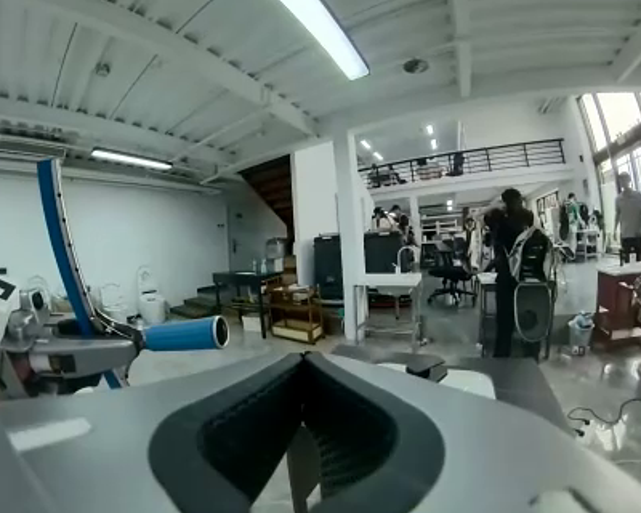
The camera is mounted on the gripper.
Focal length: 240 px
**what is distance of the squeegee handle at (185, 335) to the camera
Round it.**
Roughly 19 cm.

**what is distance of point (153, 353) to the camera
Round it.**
Roughly 255 cm.

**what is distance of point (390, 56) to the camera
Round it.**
Roughly 179 cm.

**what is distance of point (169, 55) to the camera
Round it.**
Roughly 127 cm.

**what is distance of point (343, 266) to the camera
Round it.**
Roughly 300 cm.

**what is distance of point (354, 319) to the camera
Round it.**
Roughly 277 cm.

